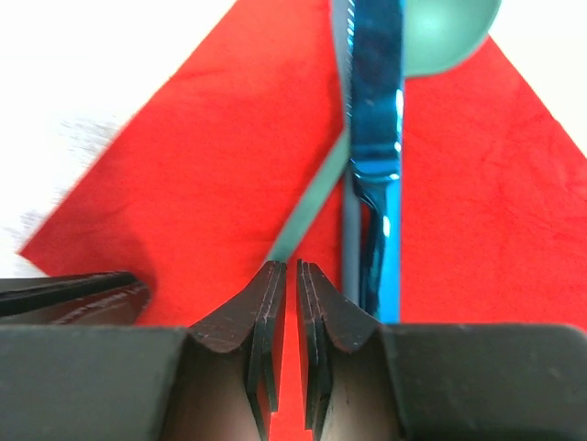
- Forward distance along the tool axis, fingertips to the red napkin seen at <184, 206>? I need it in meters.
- 0.02 meters
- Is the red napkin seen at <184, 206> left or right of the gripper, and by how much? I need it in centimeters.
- 4 centimeters to the left
